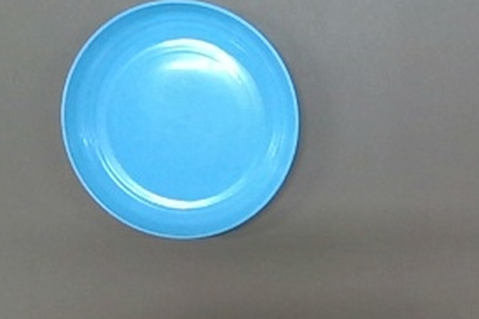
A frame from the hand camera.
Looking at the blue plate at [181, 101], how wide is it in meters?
~0.196 meters

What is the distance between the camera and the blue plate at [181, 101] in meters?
~0.573 meters

